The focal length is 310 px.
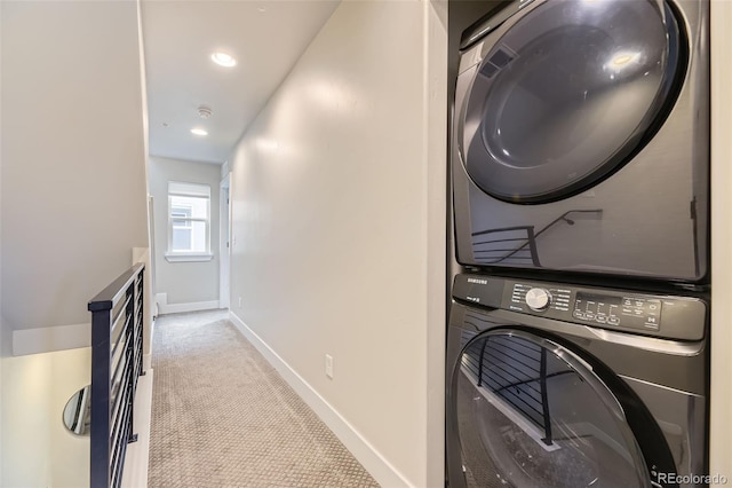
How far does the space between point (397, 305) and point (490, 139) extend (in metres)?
0.68

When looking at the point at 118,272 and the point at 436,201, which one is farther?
the point at 118,272

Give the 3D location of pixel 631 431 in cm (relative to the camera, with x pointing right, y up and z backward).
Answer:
(51, -36, -59)

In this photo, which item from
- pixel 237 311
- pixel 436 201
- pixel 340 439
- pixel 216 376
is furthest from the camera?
pixel 237 311

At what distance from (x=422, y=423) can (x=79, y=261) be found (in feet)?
7.54

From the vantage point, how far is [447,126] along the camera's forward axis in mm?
1105

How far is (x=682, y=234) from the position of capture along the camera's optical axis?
57cm

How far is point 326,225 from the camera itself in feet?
5.83

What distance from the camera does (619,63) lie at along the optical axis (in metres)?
0.62

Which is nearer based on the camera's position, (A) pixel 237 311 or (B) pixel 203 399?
(B) pixel 203 399

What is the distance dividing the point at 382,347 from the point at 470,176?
0.78 meters

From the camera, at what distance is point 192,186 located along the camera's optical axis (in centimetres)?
482

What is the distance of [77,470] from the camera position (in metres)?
2.53

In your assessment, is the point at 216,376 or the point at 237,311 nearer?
the point at 216,376

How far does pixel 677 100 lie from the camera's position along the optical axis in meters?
0.56

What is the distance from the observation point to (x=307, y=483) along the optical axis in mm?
1337

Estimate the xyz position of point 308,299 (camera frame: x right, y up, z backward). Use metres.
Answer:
(-0.37, -0.36, -2.01)

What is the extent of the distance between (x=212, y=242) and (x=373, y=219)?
4.38 m

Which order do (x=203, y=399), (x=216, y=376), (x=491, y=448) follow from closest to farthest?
(x=491, y=448) → (x=203, y=399) → (x=216, y=376)

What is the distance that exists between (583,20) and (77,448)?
3.97 m

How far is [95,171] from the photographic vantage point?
181 centimetres

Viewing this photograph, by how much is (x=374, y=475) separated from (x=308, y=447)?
40cm

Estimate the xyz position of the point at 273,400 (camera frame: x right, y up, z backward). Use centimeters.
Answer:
(-61, -104, -206)
